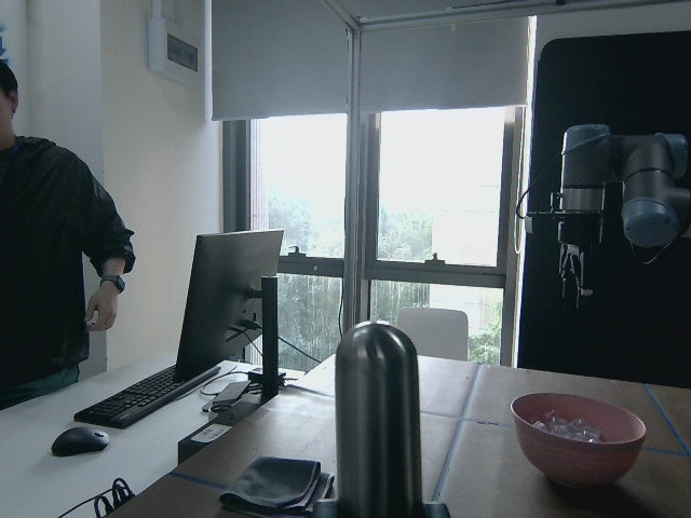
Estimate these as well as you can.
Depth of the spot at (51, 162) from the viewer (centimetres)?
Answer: Depth: 141.3 centimetres.
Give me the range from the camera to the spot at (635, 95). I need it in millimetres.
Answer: That's 2116 millimetres.
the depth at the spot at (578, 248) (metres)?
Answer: Around 0.923 metres.
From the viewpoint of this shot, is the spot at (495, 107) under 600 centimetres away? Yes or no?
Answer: yes
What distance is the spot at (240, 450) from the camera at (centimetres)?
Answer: I'd say 85.0 centimetres.
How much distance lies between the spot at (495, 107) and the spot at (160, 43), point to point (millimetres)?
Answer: That's roughly 1625 millimetres.
